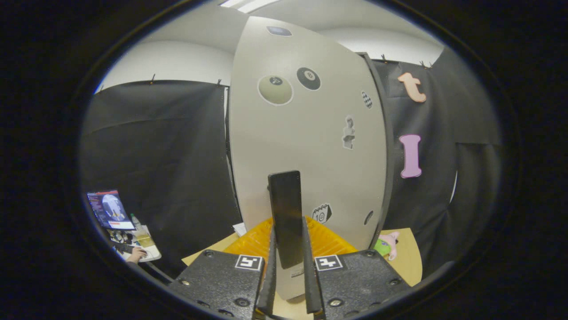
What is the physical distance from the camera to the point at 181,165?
883mm

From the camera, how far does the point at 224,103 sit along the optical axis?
3.835 feet

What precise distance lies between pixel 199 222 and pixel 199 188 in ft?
1.192

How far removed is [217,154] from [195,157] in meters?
0.202

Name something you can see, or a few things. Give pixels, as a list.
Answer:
- flat black upright handle (285, 218)
- pale grey sticker-covered cabinet door (306, 133)
- orange ribbed tray (325, 242)
- tan worktop (410, 262)

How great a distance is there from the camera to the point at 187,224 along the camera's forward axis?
86.9cm

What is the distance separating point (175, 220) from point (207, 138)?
0.861 metres

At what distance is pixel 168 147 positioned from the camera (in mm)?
796

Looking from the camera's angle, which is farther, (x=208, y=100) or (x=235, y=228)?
(x=208, y=100)

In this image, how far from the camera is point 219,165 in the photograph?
45.02 inches

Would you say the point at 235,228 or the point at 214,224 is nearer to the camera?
the point at 235,228

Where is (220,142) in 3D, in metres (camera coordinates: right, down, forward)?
(-0.600, -0.196, 1.155)

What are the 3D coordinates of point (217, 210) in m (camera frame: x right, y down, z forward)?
(-0.628, 0.502, 1.081)

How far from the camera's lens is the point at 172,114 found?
0.779 meters

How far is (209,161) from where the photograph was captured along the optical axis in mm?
1069

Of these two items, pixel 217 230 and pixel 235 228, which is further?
pixel 217 230

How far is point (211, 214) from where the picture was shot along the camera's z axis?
103.1 cm

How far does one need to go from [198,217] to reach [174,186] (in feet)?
1.195
